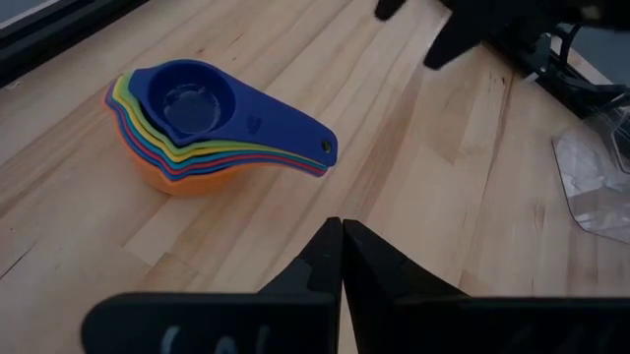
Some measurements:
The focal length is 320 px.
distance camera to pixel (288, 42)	13.1 inches
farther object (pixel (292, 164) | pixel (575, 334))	Pixel (292, 164)
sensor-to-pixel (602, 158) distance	18.0 inches
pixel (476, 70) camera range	17.8 inches
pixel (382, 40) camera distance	15.6 inches
